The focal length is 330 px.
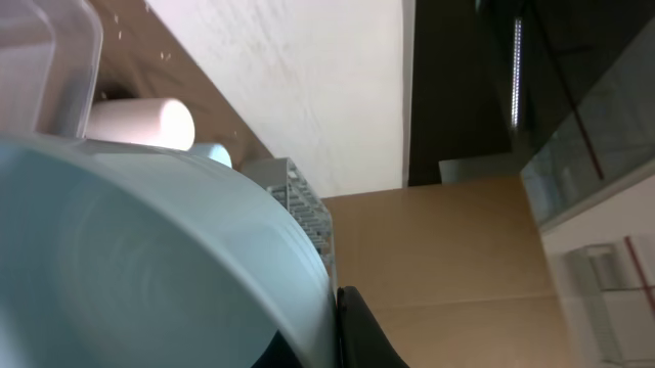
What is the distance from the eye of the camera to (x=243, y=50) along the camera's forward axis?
21.79 inches

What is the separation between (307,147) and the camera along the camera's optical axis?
0.888 metres

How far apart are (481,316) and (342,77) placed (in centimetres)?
83.8

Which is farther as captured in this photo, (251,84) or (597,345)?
(597,345)

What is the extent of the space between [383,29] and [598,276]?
349.2 centimetres

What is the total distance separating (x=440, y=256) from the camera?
1.101m

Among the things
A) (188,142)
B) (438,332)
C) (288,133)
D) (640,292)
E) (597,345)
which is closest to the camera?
(188,142)

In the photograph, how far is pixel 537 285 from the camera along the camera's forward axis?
1.010 meters

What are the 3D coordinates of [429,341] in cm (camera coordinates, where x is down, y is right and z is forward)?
(48.2, 30.5, 101.2)

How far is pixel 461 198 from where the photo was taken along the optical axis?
1.164 meters

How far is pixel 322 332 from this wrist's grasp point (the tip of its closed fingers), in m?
0.023

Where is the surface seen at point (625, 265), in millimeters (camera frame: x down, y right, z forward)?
(643, 2364, 2626)

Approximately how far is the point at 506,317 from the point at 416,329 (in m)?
0.271

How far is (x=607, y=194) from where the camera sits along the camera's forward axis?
76.62 inches

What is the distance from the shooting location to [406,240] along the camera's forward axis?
3.753ft

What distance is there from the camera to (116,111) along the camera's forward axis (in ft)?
1.099

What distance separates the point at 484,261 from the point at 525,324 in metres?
0.208

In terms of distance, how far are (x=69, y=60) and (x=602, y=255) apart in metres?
3.848

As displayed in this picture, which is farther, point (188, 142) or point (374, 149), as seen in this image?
point (374, 149)

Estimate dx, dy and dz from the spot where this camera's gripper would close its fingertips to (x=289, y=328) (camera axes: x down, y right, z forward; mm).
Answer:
(-6, -7, -32)

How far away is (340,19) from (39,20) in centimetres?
38.5

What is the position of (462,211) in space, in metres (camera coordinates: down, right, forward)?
(0.091, 0.456, 1.145)

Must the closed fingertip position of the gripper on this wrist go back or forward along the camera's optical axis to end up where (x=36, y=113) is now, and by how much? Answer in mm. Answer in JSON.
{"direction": "forward", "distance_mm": 129}

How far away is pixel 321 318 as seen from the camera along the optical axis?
7.5cm

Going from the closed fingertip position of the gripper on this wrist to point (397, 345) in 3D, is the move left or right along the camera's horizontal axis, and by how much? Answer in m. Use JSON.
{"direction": "right", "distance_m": 0.211}

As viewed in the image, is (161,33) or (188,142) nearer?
(188,142)

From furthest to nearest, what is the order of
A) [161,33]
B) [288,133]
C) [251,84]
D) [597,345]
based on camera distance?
[597,345]
[288,133]
[251,84]
[161,33]
